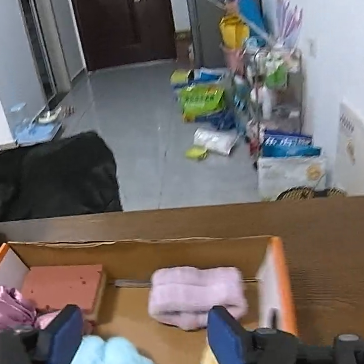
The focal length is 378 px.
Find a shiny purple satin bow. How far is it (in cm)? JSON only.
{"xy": [10, 305], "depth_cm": 37.9}
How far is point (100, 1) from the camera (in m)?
3.951
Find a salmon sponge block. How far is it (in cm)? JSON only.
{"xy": [63, 287], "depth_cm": 43.0}
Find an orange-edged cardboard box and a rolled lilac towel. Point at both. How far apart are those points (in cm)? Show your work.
Orange-edged cardboard box: at (276, 264), depth ≈ 36.0 cm
Rolled lilac towel: at (195, 294), depth ≈ 38.4 cm
Offset across the image ≈ 8.5 cm
Depth offset = 38.4 - 36.0 = 2.4 cm
Straight-line distance = √(offset across the image² + depth offset²) = √(8.5² + 2.4²) = 8.8 cm
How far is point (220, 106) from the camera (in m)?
2.582
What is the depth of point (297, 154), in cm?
159.2
